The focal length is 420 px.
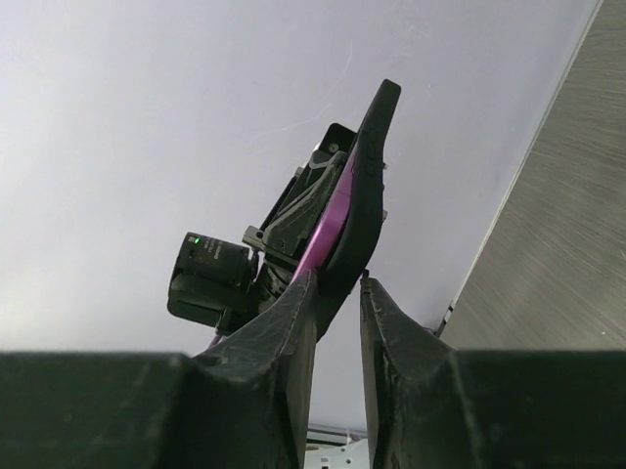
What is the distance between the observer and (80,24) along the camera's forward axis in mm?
587

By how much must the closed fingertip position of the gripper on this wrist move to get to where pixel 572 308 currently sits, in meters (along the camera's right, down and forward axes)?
(0.292, 0.068, 0.314)

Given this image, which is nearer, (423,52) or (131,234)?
(423,52)

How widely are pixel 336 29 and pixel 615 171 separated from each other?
1.360 feet

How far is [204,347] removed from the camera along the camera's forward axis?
79.7cm

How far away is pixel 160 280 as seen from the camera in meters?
0.740

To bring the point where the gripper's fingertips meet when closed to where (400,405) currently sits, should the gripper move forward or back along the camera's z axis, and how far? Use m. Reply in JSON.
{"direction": "back", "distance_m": 0.099}

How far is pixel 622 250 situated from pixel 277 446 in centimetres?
48.3

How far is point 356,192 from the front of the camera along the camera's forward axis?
147 mm

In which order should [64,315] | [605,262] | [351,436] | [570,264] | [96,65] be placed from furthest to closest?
[351,436] → [64,315] → [96,65] → [570,264] → [605,262]

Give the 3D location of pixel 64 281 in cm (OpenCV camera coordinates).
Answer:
(-40.9, 7.9, 72.9)

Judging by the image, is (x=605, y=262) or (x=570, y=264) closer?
(x=605, y=262)

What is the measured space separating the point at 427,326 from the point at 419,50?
0.506 meters

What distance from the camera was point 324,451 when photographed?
0.527m

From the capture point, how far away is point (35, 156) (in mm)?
650

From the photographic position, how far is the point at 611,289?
1.378 ft

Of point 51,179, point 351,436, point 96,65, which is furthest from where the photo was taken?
point 351,436

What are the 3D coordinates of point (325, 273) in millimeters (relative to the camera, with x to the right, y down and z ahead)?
(5, 13, 147)

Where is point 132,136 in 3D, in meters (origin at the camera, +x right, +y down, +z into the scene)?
(-0.266, -0.146, 0.649)

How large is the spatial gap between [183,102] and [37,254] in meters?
0.345

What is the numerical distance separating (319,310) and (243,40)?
0.558 metres

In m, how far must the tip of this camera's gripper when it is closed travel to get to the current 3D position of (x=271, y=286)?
0.188

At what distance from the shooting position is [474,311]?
650mm

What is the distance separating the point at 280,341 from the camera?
86 millimetres

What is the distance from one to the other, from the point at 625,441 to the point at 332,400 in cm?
90.2

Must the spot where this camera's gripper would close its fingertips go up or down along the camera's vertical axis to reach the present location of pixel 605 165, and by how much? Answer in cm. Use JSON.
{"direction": "up", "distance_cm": 9.9}

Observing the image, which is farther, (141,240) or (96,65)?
(141,240)
